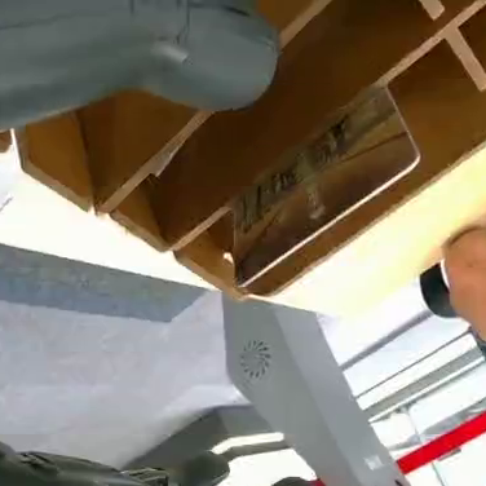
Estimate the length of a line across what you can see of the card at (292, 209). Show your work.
Real size ~ 5.9 cm
Edge pixels: (231, 262), (403, 116)
Size in pixels = sqrt((403 - 231)**2 + (262 - 116)**2) = 226 px
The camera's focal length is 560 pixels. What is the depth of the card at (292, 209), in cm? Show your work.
Distance = focal length * real size / size in pixels = 560 * 5.9 / 226 = 14.6 cm
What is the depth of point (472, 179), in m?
0.485
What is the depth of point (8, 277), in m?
1.690
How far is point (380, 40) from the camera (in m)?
0.151
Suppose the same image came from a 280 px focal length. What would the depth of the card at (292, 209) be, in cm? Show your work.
Distance = focal length * real size / size in pixels = 280 * 5.9 / 226 = 7.3 cm
